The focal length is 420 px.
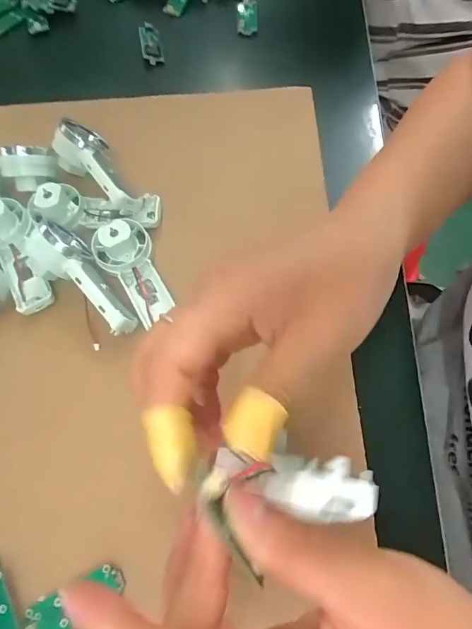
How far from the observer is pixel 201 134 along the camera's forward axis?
358mm

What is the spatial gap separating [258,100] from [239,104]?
0.016 m

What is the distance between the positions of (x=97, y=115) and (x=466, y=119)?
0.291 metres

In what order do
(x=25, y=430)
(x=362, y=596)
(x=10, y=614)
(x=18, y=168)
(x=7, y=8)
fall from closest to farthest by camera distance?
1. (x=362, y=596)
2. (x=10, y=614)
3. (x=25, y=430)
4. (x=18, y=168)
5. (x=7, y=8)

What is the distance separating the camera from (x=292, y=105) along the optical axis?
35.3 cm

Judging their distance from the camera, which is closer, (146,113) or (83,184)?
(83,184)

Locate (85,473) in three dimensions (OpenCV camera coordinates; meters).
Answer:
(-0.091, 0.096, 0.252)

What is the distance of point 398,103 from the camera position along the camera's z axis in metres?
0.600

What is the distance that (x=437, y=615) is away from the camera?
0.121m

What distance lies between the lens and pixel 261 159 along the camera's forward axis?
0.352m

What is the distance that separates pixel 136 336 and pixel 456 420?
217mm

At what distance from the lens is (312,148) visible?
341 millimetres

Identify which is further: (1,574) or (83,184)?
(83,184)

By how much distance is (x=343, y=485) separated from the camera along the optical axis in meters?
0.119

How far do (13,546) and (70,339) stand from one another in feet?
0.407

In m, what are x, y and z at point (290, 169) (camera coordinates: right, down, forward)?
(0.045, -0.121, 0.349)

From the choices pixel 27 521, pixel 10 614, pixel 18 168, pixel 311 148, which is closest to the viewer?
pixel 10 614

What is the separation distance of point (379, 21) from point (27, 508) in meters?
0.624

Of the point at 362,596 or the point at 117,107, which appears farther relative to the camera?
the point at 117,107

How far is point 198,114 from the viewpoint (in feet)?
1.181

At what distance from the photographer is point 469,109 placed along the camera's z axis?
0.250m

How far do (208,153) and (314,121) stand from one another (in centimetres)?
9.2

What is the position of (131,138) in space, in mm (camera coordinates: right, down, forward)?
(-92, -154, 362)
